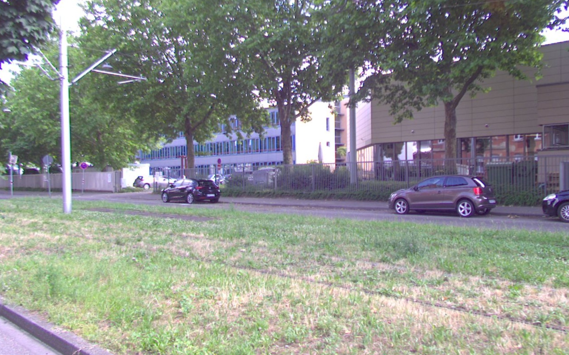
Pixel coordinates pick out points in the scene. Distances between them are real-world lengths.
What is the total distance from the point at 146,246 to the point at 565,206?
447 inches

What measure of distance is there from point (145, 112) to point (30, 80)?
13.8 m

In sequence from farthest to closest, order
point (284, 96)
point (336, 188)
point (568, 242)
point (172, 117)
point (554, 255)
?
point (172, 117) → point (284, 96) → point (336, 188) → point (568, 242) → point (554, 255)

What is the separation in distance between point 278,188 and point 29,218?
46.7 feet

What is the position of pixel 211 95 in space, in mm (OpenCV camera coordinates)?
(-4520, -5080, 28801)

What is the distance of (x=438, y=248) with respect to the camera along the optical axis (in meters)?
7.52

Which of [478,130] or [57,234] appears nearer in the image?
[57,234]

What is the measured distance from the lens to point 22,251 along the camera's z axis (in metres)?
8.79

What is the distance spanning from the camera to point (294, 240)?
29.5 feet

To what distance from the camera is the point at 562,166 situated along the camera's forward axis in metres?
16.4

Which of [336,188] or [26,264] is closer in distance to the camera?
[26,264]

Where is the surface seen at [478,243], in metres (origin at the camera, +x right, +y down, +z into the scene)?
(3.70, 1.22, 8.29)

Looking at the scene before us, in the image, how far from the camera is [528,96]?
78.8 ft

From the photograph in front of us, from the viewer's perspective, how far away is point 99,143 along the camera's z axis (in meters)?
46.4

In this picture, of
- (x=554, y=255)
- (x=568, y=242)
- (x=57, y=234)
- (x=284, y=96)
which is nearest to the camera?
(x=554, y=255)

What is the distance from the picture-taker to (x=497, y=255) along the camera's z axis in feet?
22.6

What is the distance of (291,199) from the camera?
2643 cm

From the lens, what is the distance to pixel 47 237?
37.2ft

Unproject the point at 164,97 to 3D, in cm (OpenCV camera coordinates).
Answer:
(-978, -641, 3793)

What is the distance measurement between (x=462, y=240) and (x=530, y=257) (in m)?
2.18

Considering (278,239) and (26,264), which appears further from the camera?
(278,239)

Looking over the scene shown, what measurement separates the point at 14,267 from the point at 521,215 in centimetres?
1451

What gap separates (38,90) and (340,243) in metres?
42.4
